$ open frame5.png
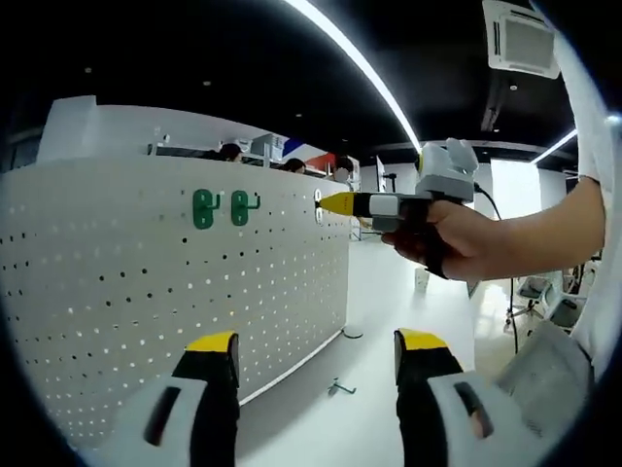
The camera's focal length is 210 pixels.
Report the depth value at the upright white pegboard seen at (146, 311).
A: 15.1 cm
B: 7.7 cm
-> A
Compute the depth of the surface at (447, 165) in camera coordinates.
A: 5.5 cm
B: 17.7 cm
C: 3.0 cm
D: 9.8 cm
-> B
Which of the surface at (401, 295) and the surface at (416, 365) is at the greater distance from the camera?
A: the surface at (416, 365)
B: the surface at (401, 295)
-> B
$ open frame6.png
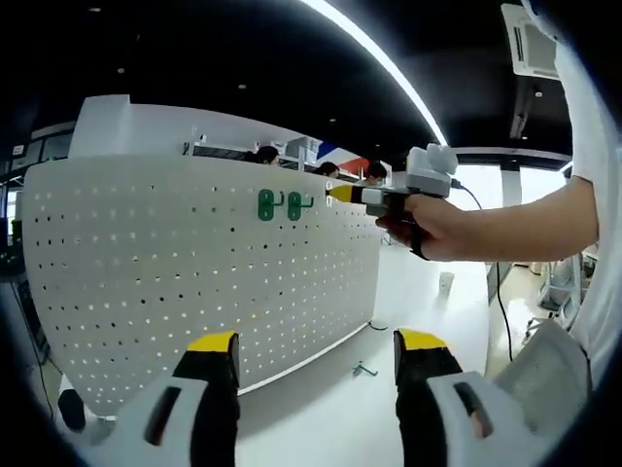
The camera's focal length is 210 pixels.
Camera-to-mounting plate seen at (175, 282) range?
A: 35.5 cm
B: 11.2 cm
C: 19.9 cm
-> C
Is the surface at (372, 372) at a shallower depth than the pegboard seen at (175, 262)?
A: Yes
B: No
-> B
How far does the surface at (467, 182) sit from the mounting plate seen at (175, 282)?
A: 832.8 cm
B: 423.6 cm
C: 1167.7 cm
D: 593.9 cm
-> D
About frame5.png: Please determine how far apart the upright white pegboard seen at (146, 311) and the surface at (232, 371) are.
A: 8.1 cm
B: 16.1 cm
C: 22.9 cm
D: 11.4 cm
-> B
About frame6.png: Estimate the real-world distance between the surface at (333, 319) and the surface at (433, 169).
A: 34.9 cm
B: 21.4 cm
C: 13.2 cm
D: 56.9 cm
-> A
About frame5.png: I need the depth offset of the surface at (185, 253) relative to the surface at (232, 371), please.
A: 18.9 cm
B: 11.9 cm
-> B
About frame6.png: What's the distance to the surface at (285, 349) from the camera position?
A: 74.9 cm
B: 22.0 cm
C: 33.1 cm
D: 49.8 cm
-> C
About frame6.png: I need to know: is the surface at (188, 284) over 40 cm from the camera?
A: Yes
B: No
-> B
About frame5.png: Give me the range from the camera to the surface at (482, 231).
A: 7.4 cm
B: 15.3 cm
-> B
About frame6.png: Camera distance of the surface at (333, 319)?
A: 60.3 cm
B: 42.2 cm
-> B
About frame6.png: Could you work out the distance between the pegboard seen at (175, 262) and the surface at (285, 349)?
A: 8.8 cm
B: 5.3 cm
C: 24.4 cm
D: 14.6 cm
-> C
